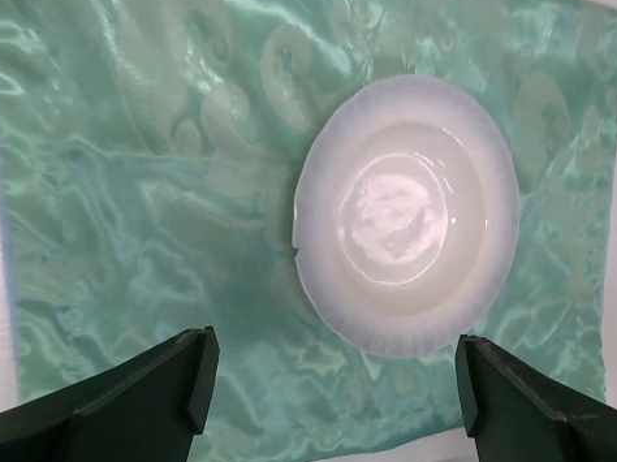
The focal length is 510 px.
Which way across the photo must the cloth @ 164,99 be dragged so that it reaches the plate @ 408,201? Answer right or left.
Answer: right
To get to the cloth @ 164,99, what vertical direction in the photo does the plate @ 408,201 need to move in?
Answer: up
